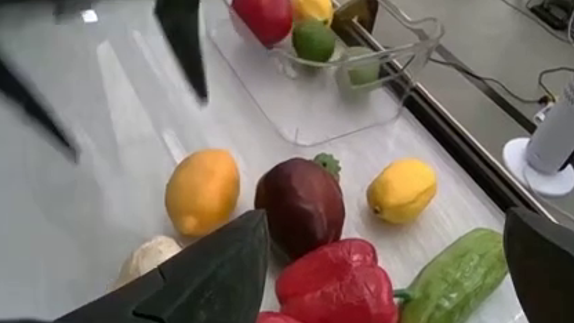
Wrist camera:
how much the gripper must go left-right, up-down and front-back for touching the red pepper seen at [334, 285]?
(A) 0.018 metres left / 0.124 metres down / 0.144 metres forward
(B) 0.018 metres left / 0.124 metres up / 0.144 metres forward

(A)

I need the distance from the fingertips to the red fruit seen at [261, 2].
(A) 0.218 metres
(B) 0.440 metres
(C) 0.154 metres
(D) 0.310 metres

(B)

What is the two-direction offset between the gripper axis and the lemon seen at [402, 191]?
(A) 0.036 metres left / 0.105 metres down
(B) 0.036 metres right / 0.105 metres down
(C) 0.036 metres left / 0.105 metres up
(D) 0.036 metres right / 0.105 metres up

(B)

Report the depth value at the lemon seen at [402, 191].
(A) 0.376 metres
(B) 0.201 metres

(A)

